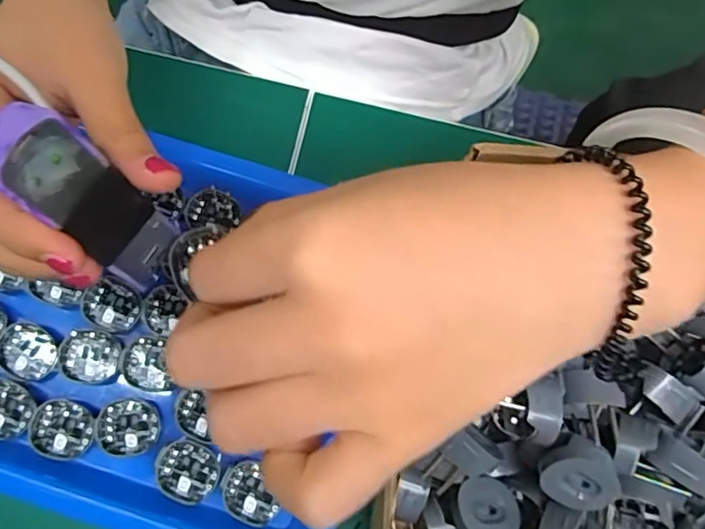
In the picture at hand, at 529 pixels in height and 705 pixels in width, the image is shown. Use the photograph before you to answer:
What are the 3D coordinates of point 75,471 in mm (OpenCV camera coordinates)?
(-128, 94, 257)

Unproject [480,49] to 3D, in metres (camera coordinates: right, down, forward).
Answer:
(0.078, -0.137, 0.369)

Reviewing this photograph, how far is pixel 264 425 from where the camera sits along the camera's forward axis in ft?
0.474

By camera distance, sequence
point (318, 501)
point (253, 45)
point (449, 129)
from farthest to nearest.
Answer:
1. point (253, 45)
2. point (449, 129)
3. point (318, 501)

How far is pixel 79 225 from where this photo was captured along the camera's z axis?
0.575 feet

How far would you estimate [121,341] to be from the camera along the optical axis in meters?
0.266

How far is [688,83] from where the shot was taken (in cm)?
54.0

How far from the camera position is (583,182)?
0.509ft

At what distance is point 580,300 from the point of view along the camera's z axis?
152 mm

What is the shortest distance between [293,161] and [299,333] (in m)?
0.192

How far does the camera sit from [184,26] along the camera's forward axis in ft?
1.087

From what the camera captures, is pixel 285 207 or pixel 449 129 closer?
pixel 285 207

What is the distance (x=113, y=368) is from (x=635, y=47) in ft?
4.551

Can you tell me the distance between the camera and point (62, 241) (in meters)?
0.163

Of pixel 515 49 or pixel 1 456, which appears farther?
pixel 515 49

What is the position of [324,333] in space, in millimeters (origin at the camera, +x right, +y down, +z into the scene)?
(-7, 15, 134)

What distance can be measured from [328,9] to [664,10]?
125.5 cm

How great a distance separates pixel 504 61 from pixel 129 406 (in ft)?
1.022

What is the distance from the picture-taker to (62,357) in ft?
0.848

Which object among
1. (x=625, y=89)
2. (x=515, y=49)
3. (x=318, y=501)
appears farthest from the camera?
(x=625, y=89)

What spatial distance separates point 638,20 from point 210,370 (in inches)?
57.56

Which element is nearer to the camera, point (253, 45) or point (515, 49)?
point (253, 45)

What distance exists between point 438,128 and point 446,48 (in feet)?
0.260
